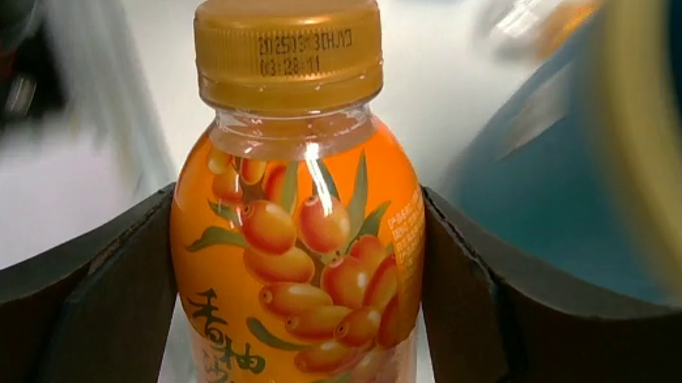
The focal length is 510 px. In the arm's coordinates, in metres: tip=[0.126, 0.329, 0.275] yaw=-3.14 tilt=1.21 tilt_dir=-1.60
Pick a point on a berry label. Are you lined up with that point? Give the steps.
Berry label: pixel (297, 266)
Where the gripper would land, going straight down: (301, 198)
Gap right in the picture ≈ -0.002 m
Gap up in the picture ≈ -0.022 m
Picture right, in the arm's axes = (cos(yaw), sin(yaw)) = (cos(-3.14), sin(-3.14)) = (-1.000, -0.002)
Picture up, in the arm's axes = (-sin(yaw), cos(yaw)) = (0.002, -1.000)
Move = gap right × picture right + gap up × picture up = -0.002 × (-1.000, -0.002) + (-0.022) × (0.002, -1.000) = (0.002, 0.022) m
Target = tip + move = (0.126, 0.329) + (0.002, 0.022) = (0.128, 0.351) m
Distance to move = √(0.002² + 0.022²) = 0.022 m
Lined up (within 0.02 m)? 0.022 ≥ 0.02, so no
